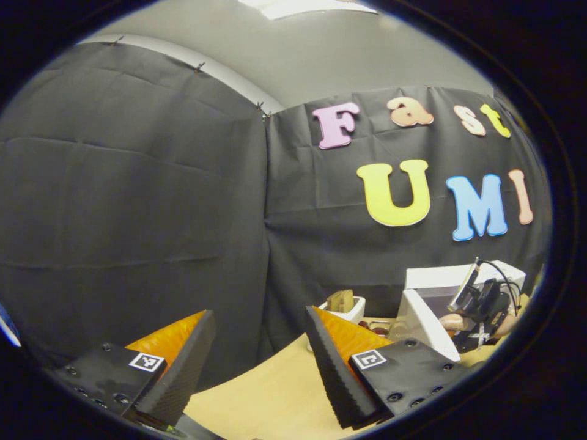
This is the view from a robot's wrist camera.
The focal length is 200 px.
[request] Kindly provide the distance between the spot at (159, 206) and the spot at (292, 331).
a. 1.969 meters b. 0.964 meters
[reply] b
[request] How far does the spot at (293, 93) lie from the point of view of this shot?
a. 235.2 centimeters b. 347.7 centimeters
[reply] a
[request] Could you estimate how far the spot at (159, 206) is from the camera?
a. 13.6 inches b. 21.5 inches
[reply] b
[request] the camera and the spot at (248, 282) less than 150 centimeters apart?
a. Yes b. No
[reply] a
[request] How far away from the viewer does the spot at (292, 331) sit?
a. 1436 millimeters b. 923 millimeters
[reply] b
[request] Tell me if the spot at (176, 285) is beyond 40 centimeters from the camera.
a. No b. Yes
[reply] b
